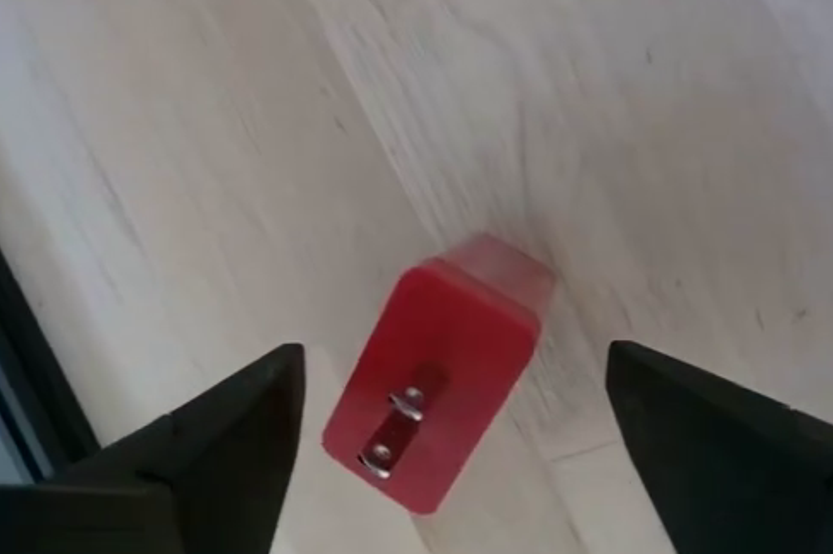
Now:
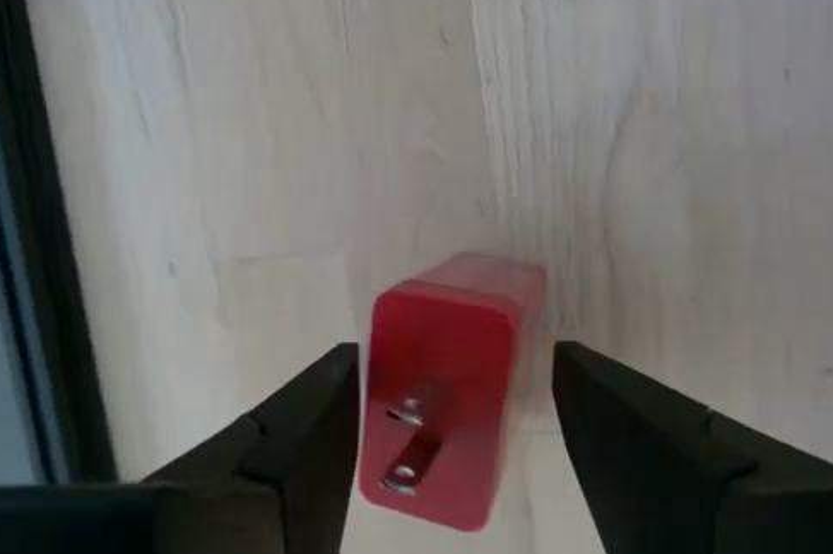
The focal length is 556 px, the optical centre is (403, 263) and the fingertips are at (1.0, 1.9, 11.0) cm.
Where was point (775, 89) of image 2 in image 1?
[647, 77]
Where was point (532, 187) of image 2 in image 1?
[465, 230]
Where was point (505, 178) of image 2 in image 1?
[438, 231]
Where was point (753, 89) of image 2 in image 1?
[626, 82]
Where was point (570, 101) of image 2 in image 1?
[470, 146]
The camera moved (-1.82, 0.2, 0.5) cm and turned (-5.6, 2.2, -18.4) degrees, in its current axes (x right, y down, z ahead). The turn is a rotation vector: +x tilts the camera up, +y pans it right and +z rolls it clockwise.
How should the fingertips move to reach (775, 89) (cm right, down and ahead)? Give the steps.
In image 1: (647, 77)
Lens distortion: small
Without the rotation = (647, 77) rotated by (5.6, -2.2, 18.4) degrees = (684, 105)
Disparity in x = 684 - 775 = -91 px
Pixels from centre = 684 - 403 = 281 px
Depth = (focal length × move right - pixels from centre × move ahead) / disparity = (556 × (-1.82) - 281 × 0.5) / (-91) = (-1011.92 - 140.5) / (-91) = -1152.42 / (-91) = 12.7 cm
Right of the camera ≈ 8.7 cm
Down from the camera ≈ -4.0 cm
Offset = (right, down, depth) - fingertips = (8.7, -4.0, 12.7) - (1.0, 1.9, 11.0) = (7.7, -5.9, 1.7) cm
Would the fingertips close on that exact spot? no
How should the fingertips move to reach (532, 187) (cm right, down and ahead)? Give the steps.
In image 1: (465, 230)
Lens distortion: small
Without the rotation = (465, 230) rotated by (5.6, -2.2, 18.4) degrees = (460, 194)
Disparity in x = 460 - 532 = -72 px
Pixels from centre = 460 - 403 = 57 px
Depth = (focal length × move right - pixels from centre × move ahead) / disparity = (556 × (-1.82) - 57 × 0.5) / (-72) = (-1011.92 - 28.5) / (-72) = -1040.42 / (-72) = 14.5 cm
Right of the camera = (x - centre x) × depth / focal length = (532 - 403) × 14.5 / 556 = 3.4 cm
Down from the camera = (y - centre y) × depth / focal length = (187 - 263) × 14.5 / 556 = -2.0 cm
Offset = (right, down, depth) - fingertips = (3.4, -2.0, 14.5) - (1.0, 1.9, 11.0) = (2.4, -3.9, 3.5) cm
Would the fingertips close on that exact spot? no
